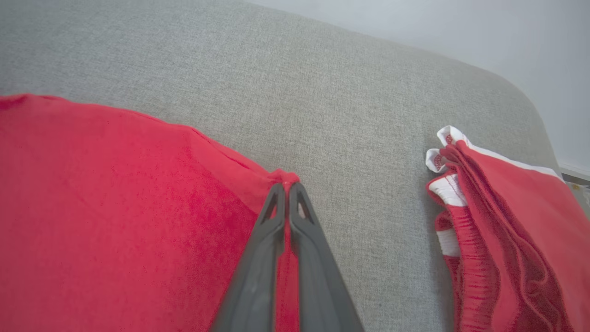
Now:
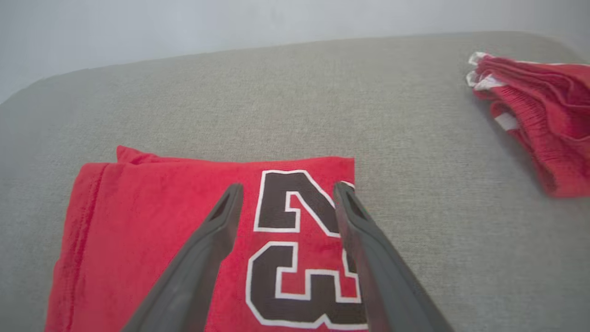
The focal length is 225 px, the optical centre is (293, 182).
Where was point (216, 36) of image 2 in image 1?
out of view
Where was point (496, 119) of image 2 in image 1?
[438, 233]
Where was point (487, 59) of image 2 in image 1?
[458, 148]
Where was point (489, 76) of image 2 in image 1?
[452, 177]
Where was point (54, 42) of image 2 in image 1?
out of view
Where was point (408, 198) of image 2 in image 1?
out of view
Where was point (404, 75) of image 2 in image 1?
[353, 122]
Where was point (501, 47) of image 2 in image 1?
[480, 103]
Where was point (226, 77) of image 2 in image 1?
[86, 41]
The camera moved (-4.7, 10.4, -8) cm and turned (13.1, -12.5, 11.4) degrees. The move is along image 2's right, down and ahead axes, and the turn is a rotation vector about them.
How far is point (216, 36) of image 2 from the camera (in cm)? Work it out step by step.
Same point in image 1: out of view, so can't triangulate
Depth by eye: about 50.5 cm
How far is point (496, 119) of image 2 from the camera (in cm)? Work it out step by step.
Same point in image 1: (438, 233)
Lens distortion: too large to triangulate
Depth by eye: about 20.4 cm
